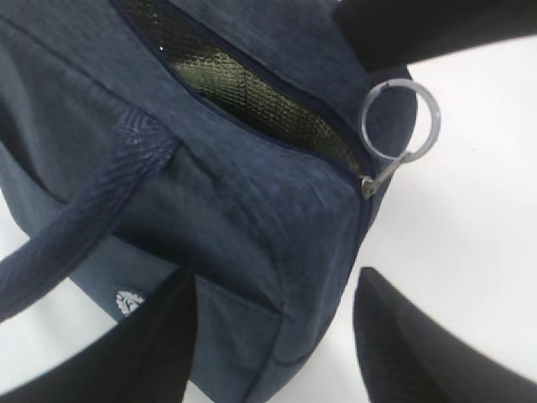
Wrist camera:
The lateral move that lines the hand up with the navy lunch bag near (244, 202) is 0.9 cm left.
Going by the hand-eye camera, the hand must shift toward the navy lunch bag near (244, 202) up.
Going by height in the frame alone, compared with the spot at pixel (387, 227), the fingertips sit lower.
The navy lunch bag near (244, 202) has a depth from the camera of 11.2 cm.
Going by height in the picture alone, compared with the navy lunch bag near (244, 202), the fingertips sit lower.
